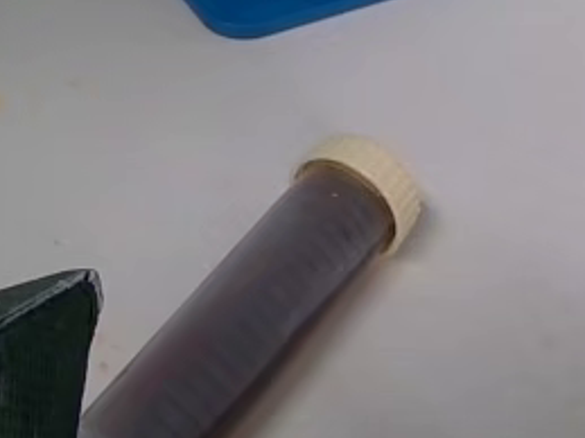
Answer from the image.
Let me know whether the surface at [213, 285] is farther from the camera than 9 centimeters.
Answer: Yes
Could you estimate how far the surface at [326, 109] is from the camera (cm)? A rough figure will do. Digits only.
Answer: 27
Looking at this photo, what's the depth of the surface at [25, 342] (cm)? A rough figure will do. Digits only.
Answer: 8
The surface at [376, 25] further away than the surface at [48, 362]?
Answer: Yes
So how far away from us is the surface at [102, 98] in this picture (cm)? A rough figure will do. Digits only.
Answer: 27
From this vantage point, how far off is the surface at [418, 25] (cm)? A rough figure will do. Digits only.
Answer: 31
